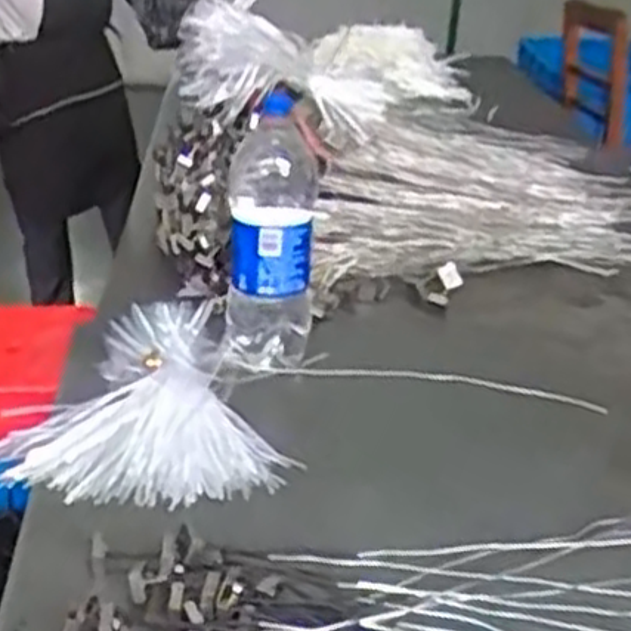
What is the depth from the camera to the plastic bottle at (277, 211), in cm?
119.9
